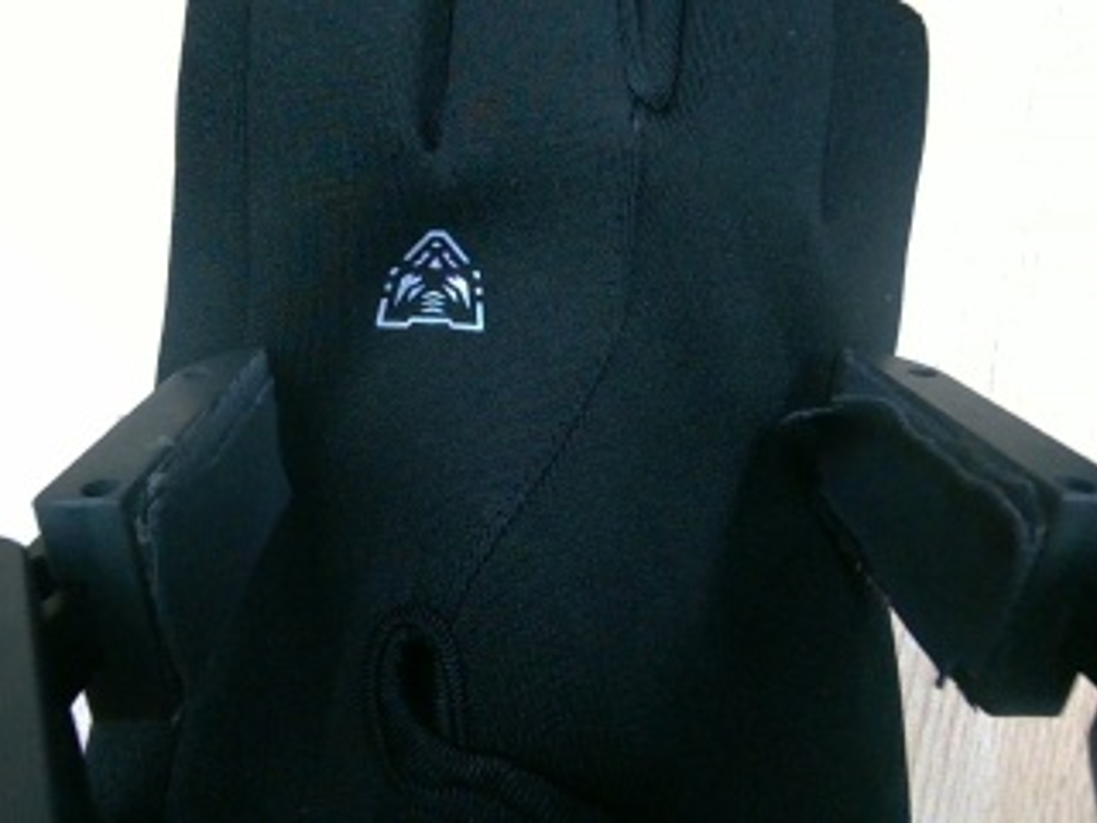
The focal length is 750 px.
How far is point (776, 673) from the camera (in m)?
0.097
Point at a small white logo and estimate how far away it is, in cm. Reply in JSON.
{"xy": [433, 282], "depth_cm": 9.7}
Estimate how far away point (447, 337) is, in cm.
9.6
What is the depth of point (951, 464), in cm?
7.3
